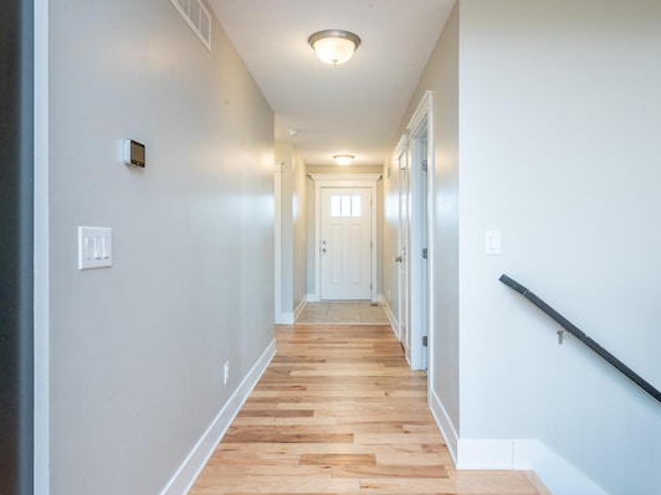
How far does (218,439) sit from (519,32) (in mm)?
2701

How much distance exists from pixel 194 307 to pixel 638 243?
225 cm

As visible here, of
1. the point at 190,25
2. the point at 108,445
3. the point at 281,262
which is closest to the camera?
the point at 108,445

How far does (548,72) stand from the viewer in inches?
80.4

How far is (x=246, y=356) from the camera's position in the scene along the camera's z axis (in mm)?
3044

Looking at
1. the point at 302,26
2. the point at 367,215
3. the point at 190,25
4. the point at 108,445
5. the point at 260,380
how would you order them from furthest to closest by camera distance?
the point at 367,215
the point at 260,380
the point at 302,26
the point at 190,25
the point at 108,445

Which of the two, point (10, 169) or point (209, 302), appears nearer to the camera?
point (10, 169)

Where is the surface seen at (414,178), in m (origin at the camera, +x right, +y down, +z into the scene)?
(0.73, -0.60, 3.55)

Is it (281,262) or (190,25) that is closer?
(190,25)

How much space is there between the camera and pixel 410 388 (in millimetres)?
3147

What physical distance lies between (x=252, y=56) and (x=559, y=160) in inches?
82.3

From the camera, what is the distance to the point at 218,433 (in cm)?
235

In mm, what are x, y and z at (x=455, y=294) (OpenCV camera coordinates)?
(667, 252, 2176)

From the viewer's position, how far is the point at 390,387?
125 inches

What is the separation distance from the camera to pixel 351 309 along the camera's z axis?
21.5ft

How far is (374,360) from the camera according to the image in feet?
12.8

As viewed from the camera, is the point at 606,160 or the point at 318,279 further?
the point at 318,279

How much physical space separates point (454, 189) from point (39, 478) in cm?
199

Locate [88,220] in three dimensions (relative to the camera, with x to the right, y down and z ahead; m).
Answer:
(-0.70, -0.08, 1.24)

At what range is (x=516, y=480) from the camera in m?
1.97

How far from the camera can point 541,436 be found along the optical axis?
207 cm

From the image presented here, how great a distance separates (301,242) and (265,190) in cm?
278

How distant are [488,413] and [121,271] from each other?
1823 millimetres
